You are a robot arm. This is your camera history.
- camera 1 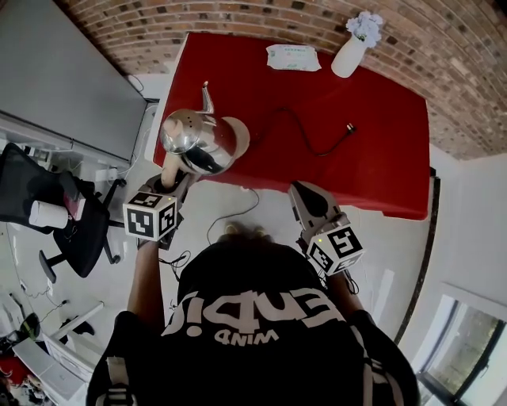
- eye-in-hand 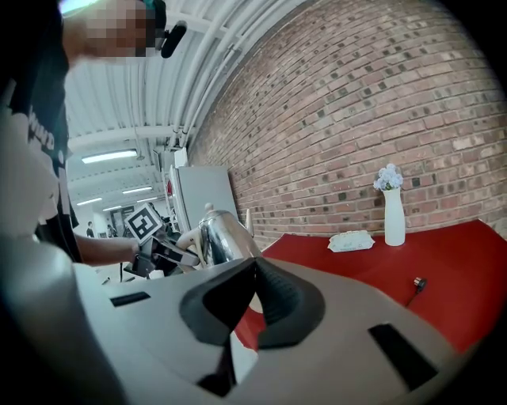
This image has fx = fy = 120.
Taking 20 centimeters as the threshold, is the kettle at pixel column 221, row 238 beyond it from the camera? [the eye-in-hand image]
yes
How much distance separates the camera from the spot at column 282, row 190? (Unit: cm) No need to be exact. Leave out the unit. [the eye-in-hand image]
85
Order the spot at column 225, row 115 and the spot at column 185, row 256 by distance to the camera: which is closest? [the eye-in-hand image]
spot at column 185, row 256
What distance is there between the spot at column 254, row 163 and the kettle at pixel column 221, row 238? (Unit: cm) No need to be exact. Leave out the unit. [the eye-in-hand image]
86
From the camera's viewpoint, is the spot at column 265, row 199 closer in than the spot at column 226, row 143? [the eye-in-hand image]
yes
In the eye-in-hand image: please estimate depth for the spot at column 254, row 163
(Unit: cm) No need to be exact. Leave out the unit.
101
